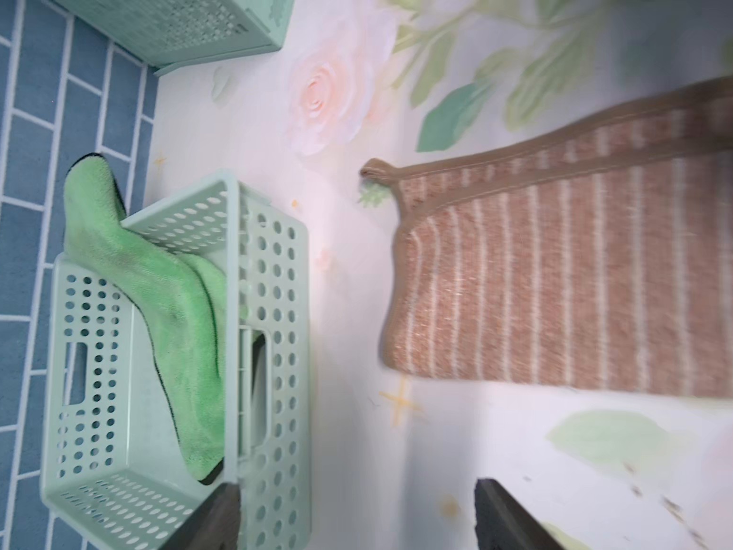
Laterally, the green basket at column 276, row 306 lies away from the gripper tips by 5.8 cm left.
To line the gripper up with the dishcloth at column 603, row 275, it needs to move 12.0 cm right.
For the fingertips to be even with the dishcloth at column 603, row 275, the arm must advance 8.2 cm.
